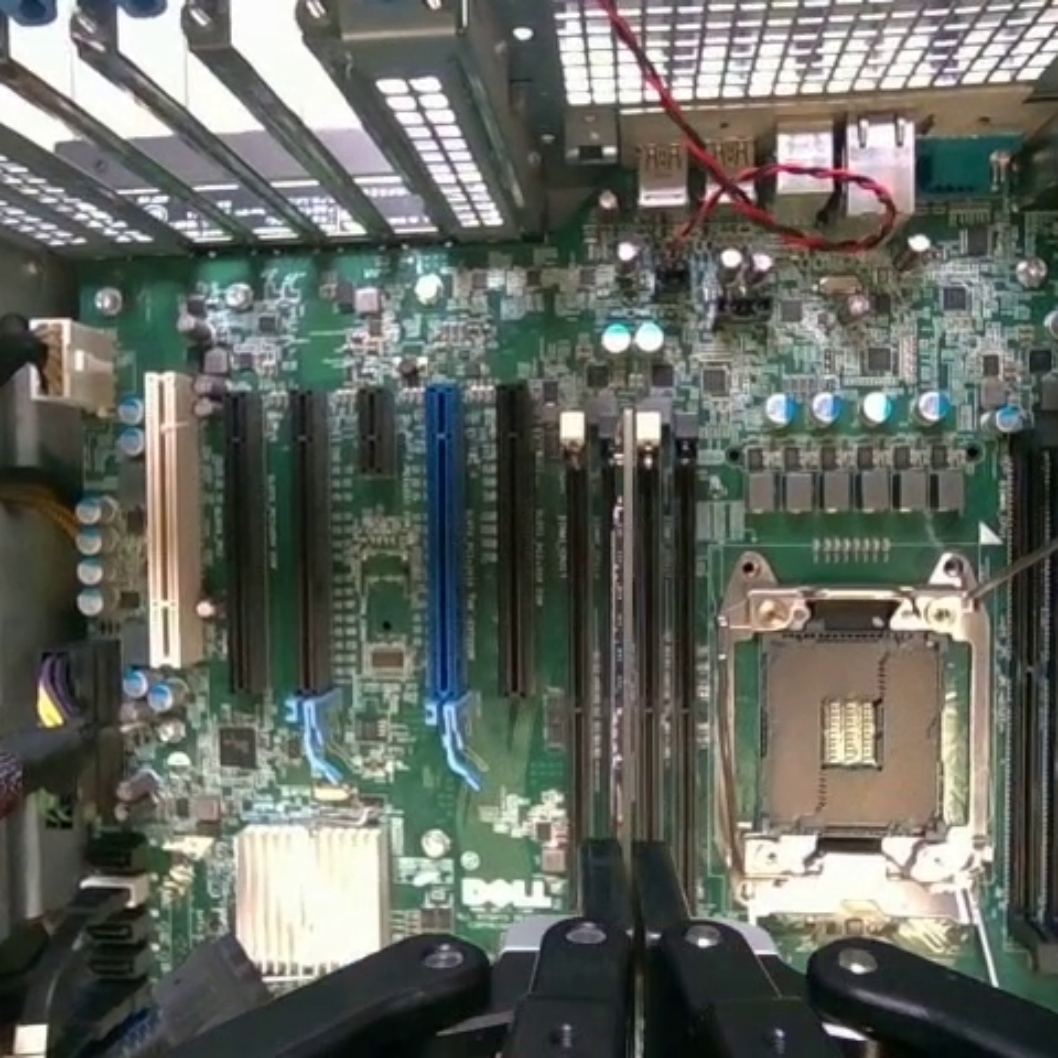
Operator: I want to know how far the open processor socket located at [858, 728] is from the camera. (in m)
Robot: 0.248 m
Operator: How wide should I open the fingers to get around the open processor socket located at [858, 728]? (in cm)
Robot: 7.8 cm
